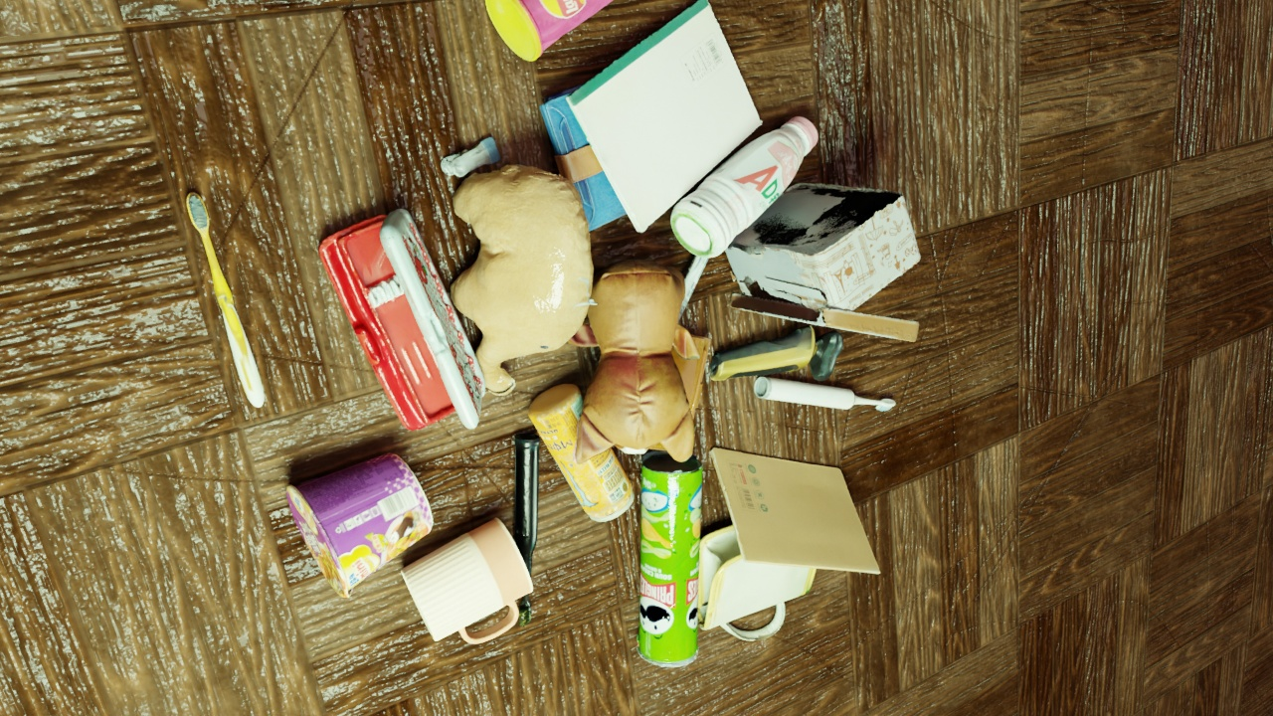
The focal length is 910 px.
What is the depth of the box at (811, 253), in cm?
97.8
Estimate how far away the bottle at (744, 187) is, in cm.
96.5
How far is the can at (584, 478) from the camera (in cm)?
94.9
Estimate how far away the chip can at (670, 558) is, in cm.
102.8
